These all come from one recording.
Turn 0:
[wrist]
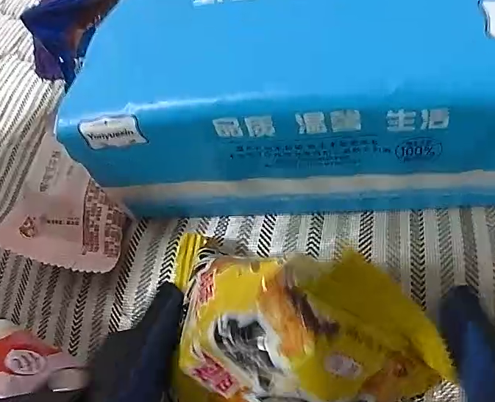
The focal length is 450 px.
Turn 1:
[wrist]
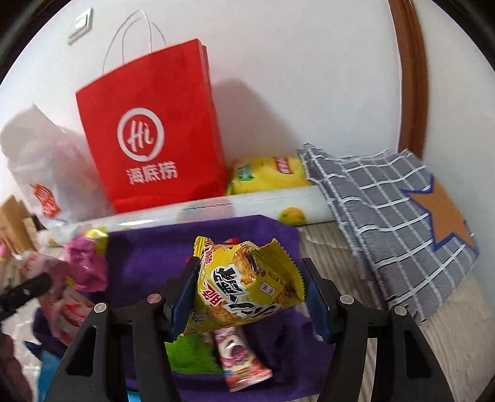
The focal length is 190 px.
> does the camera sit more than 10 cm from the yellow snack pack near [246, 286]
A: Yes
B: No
B
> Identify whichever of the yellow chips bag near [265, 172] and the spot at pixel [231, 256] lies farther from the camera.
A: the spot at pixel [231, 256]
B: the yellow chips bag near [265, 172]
B
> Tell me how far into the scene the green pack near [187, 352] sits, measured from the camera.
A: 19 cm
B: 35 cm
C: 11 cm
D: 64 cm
C
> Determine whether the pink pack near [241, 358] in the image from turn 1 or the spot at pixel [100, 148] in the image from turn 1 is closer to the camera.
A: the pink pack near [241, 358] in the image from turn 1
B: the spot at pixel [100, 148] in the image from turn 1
A
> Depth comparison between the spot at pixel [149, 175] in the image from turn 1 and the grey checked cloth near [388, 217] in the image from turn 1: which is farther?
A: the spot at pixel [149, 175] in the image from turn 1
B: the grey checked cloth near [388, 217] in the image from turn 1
A
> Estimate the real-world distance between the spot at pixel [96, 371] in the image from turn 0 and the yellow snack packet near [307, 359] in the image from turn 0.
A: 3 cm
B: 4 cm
B
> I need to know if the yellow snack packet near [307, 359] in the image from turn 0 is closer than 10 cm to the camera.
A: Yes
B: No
A
